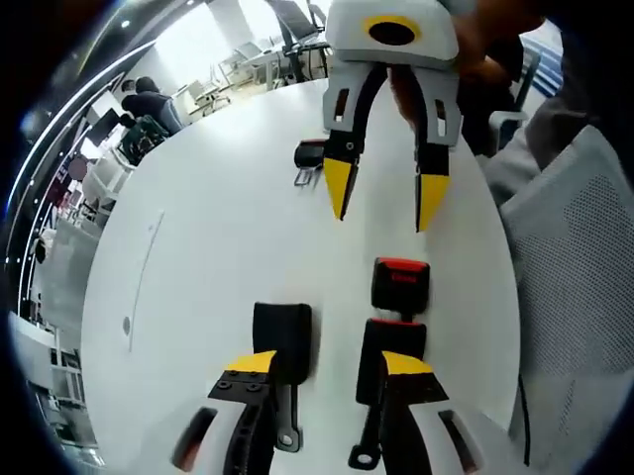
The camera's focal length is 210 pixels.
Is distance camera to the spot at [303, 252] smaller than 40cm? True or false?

True.

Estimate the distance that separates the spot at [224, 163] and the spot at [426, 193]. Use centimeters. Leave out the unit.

36

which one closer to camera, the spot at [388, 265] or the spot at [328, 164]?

spot at [328, 164]

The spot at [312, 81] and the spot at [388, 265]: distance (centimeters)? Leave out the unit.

56

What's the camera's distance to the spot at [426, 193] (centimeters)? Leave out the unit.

13

